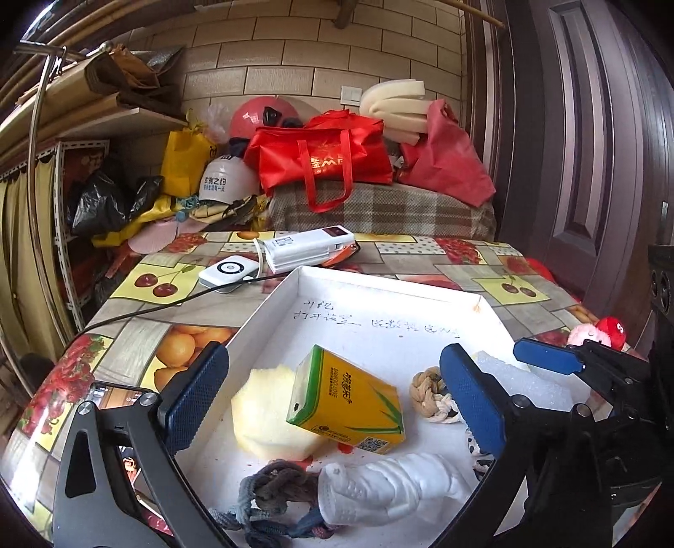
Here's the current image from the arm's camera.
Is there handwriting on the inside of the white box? Yes, there is handwriting on the inside of the white box.
The point at column 392, row 485 or the surface at column 362, row 326, farther from camera? The surface at column 362, row 326.
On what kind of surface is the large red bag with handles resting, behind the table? On a plaid-covered surface.
Any idea how far the white shallow tray at column 270, row 303 is from the yellow tissue pack at column 346, row 405? Approx. 5.8 inches.
Give the depth of the yellow tissue pack at column 346, row 405 relative to the camera. Approx. 5.3 inches.
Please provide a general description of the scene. A shallow white box holding several small items, including a yellow and green carton and knotted ropes, sits on a table with a colourful fruit-patterned covering. Two dark gripper jaws with blue pads extend in from the sides. Bags, helmets and other household items are piled in the background before a tiled wall, with a dark panelled door on the right.
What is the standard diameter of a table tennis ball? A standard table tennis ball is 40 millimetres in diameter.
